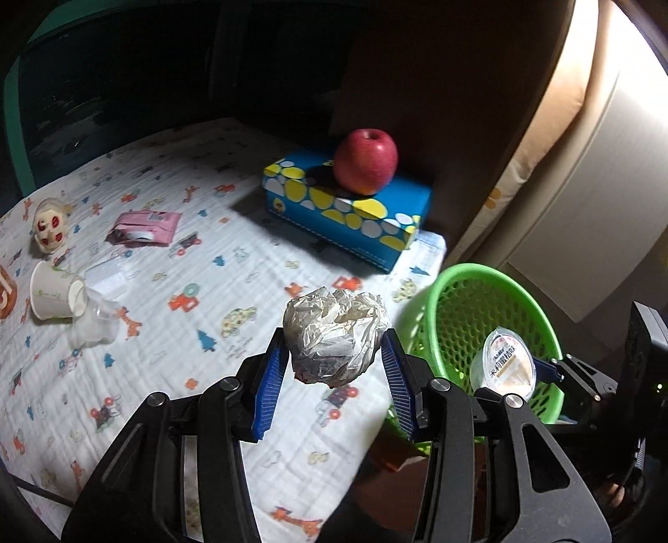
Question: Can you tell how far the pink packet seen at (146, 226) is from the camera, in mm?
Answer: 301

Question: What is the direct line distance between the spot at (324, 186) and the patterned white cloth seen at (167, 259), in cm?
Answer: 23.7

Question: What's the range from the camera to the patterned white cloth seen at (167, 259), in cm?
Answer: 29.8

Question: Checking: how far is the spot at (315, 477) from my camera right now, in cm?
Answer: 17.8

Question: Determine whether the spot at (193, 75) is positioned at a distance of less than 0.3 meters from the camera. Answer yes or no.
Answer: no

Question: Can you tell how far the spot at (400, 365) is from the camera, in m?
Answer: 0.089

